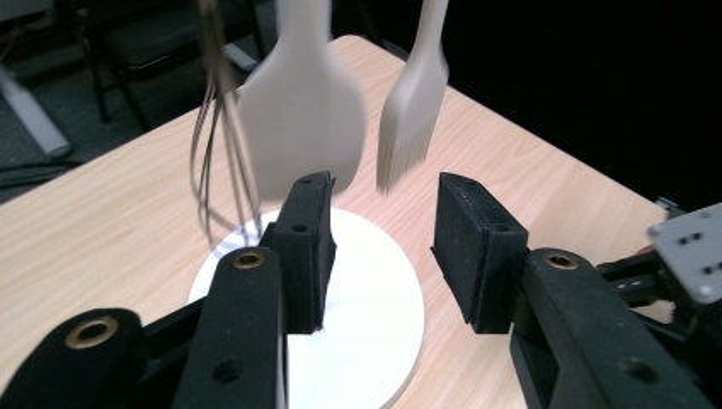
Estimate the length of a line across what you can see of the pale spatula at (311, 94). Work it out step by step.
Real size: about 3.8 cm
Endpoints: (240, 109), (356, 86)
Apparent size = sqrt((356 - 240)^2 + (109 - 86)^2) = 118 px
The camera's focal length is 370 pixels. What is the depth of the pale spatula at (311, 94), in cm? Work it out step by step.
Depth = focal length * real size / apparent size = 370 * 3.8 / 118 = 11.9 cm
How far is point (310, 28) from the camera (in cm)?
10.0
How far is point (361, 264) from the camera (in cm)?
35.9
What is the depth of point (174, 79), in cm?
147.5
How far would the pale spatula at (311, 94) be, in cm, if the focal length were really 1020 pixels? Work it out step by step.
Depth = focal length * real size / apparent size = 1020 * 3.8 / 118 = 32.8 cm
